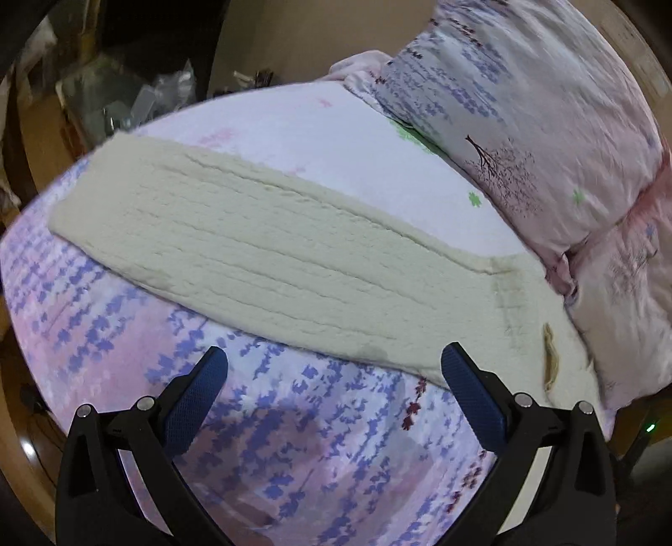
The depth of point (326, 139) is 22.5 centimeters.
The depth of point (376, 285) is 16.9 centimeters.
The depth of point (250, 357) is 11.7 centimeters.
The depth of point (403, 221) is 21.0 centimeters.
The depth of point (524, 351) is 19.6 centimeters.
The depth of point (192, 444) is 8.4 centimeters.
